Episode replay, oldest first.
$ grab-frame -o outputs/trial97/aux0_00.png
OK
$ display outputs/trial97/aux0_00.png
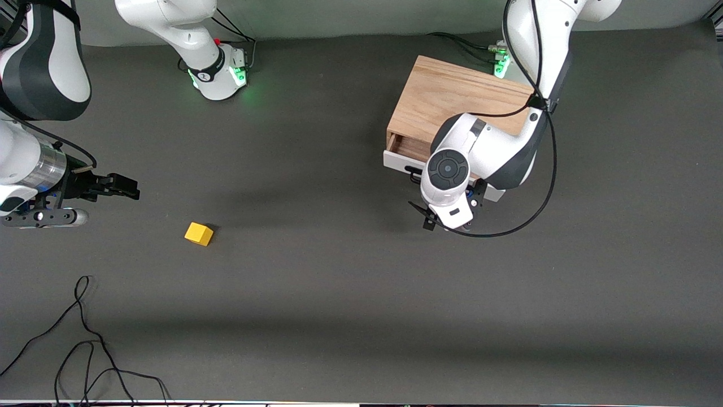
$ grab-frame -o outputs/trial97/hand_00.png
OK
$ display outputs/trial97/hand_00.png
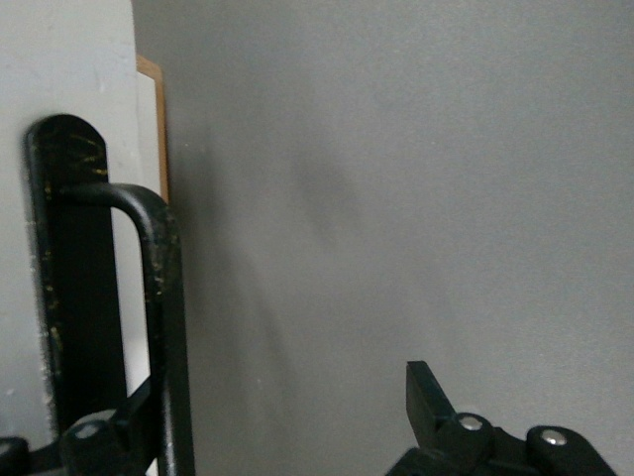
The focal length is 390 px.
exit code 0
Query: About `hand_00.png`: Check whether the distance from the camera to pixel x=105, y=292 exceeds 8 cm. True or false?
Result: True
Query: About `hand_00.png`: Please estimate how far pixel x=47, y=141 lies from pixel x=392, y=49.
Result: Roughly 20.1 cm
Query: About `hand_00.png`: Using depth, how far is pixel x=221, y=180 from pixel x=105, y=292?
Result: Roughly 15.0 cm
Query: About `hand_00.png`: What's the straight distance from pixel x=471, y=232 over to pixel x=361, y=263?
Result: Roughly 7.4 cm
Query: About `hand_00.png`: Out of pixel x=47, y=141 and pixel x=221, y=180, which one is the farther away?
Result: Pixel x=221, y=180
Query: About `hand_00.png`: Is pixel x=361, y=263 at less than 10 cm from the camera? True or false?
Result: False
